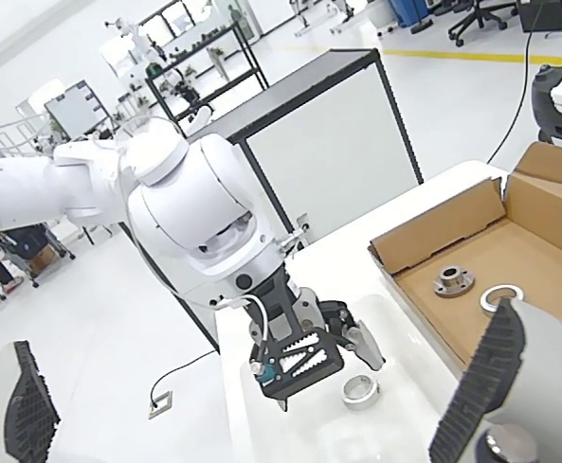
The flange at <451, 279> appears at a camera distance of sixty-three centimetres.
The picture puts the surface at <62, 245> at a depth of five hundred sixty-six centimetres.
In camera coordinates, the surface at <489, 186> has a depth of seventy-one centimetres.
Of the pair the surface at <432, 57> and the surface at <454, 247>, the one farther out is the surface at <432, 57>.
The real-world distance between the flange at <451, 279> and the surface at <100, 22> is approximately six hundred seventy-three centimetres.
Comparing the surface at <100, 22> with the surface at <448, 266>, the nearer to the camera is the surface at <448, 266>.
